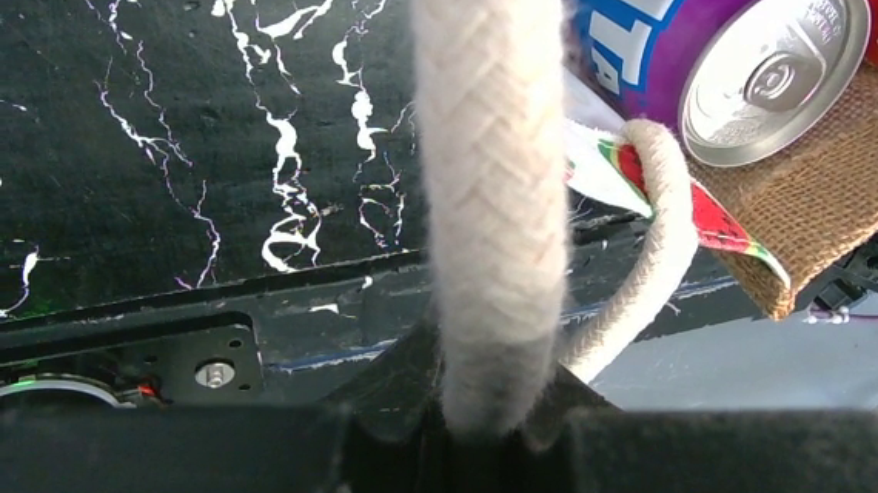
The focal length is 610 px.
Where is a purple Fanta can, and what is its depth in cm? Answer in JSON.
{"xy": [730, 48], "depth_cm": 14.3}
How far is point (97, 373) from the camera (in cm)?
29.1
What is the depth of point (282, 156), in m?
0.256
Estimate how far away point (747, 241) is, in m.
0.155
